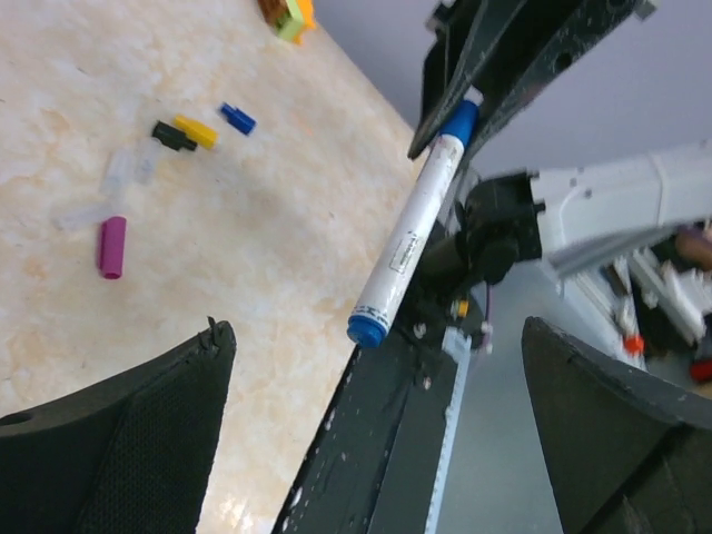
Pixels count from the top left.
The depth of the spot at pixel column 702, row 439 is 63 mm.
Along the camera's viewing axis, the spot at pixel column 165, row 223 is 355 mm out.
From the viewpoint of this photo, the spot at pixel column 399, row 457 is 394 mm away.
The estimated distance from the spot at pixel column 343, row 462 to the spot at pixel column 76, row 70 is 351 mm.
